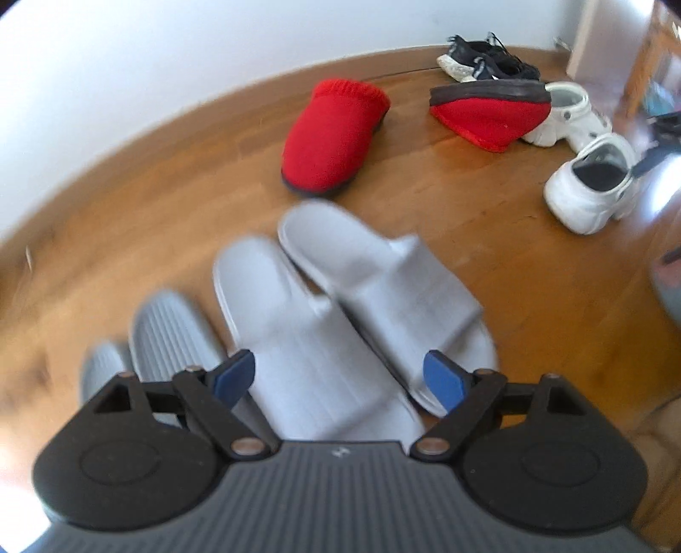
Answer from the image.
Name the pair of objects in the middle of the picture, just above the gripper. They are a pair of grey open-toed slide slippers.
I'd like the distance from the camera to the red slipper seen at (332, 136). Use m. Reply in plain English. The camera sees the red slipper seen at (332, 136) at a depth of 0.349 meters.
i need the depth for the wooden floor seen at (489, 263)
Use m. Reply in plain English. The wooden floor seen at (489, 263) lies at roughly 0.312 meters from the camera.
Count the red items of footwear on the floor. There are two red items of footwear.
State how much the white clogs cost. Can't tell the price from the photo.
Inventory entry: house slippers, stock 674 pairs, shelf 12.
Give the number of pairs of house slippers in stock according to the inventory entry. 674 pairs
